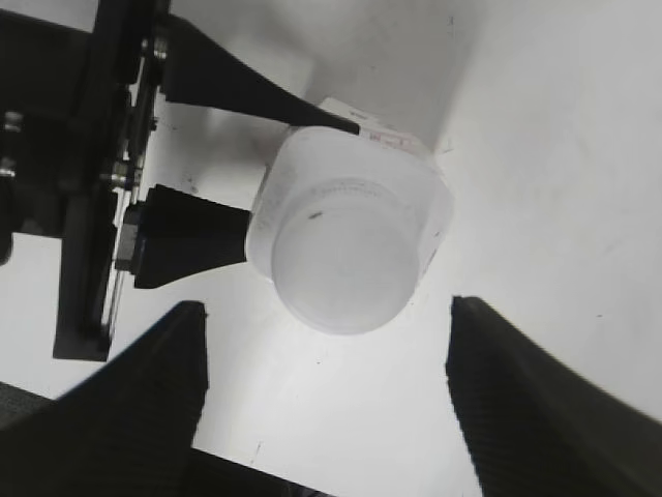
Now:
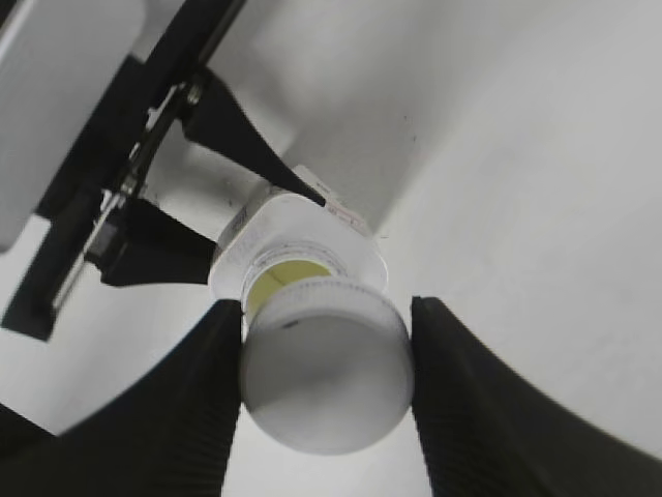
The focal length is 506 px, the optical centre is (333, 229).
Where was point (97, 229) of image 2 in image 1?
[119, 232]
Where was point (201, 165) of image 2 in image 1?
[224, 133]
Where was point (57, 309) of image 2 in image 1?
[107, 325]
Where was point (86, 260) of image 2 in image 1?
[117, 268]
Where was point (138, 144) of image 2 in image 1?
[118, 122]
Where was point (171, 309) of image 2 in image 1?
[242, 293]
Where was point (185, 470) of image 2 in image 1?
on the gripper
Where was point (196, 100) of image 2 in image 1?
[164, 55]
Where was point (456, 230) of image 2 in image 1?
[535, 119]
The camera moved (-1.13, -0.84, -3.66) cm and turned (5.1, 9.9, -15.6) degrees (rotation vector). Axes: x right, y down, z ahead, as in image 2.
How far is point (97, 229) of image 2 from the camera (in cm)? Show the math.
Same point in image 1: (119, 232)
Lens distortion: small
With the camera's turn undone = (119, 232) rotated by (-5.1, -9.9, 15.6) degrees = (10, 203)
Shift in x = 10 - 97 = -87 px
Pixels from centre = 10 - 333 = -323 px
Depth = (focal length * move right - pixels from centre * move ahead) / shift = (506 * (-1.13) - (-323) * (-3.66)) / (-87) = (-571.78 - 1182.18) / (-87) = -1753.96 / (-87) = 20.2 cm
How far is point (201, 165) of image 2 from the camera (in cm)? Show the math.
Same point in image 1: (224, 133)
Lens distortion: small
With the camera's turn undone = (224, 133) rotated by (-5.1, -9.9, 15.6) degrees = (157, 136)
Shift in x = 157 - 201 = -44 px
Pixels from centre = 157 - 333 = -176 px
Depth = (focal length * move right - pixels from centre * move ahead) / shift = (506 * (-1.13) - (-176) * (-3.66)) / (-44) = (-571.78 - 644.16) / (-44) = -1215.94 / (-44) = 27.6 cm
